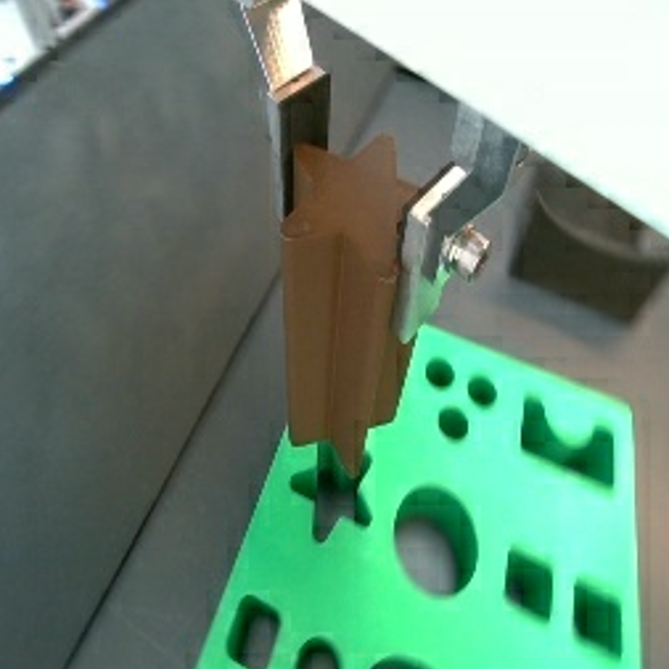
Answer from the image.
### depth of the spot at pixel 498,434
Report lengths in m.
0.292 meters

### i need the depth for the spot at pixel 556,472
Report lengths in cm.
28.0 centimeters

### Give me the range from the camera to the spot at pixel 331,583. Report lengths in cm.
24.8 centimeters

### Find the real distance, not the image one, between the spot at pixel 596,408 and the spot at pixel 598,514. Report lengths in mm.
61 millimeters

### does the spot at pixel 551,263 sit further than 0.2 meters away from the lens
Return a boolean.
true

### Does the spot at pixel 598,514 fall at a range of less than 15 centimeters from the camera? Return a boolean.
false

